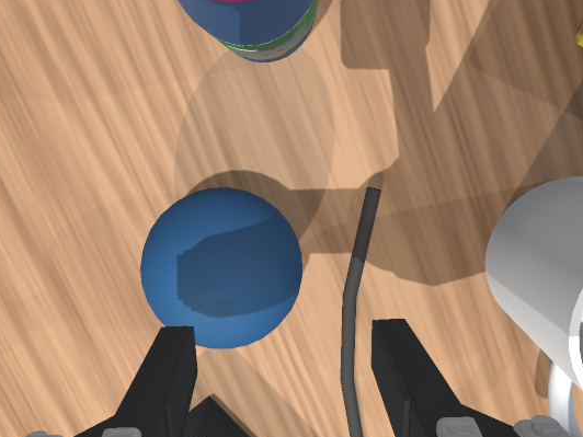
> Tell me the distance between the camera and the bottle at (x=250, y=4).
14.0 centimetres
> Determine whether the spot at (x=83, y=352) or the mug at (x=555, y=288) is closer to the camera.
The mug at (x=555, y=288)
> Need depth of the ball at (x=221, y=267) from the camera.
17.9 centimetres
> Checking: how far is the spot at (x=20, y=246) from my camera right now?
24.9 centimetres
> How far away from the viewer does the spot at (x=54, y=91) sit?
23.3 centimetres
> Given the spot at (x=30, y=55) and the spot at (x=309, y=427), return the one closer to the camera.
The spot at (x=30, y=55)
